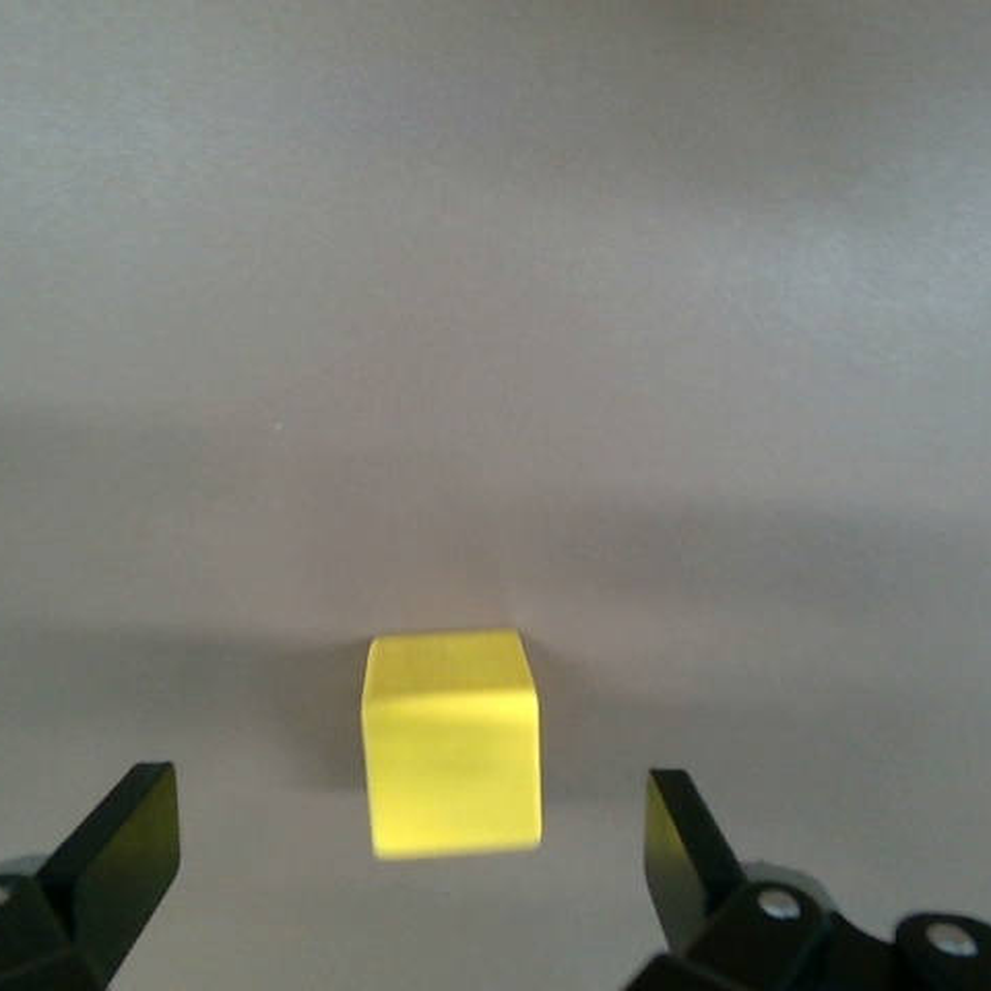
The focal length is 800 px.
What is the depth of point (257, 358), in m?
0.245
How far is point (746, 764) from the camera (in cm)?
28.5
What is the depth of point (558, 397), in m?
0.253
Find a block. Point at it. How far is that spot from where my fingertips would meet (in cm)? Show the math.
Where the fingertips would meet: at (419, 789), depth ≈ 16.4 cm
Block: at (451, 707), depth ≈ 22.9 cm
Ahead = object depth − fingertip depth = 22.9 − 16.4 = 6.5 cm
Right of the fingertips ≈ 0.5 cm
Down from the fingertips ≈ 0.0 cm
Distance = √(ahead² + right² + down²) = √(6.5² + 0.5² + 0.0²) = 6.5 cm
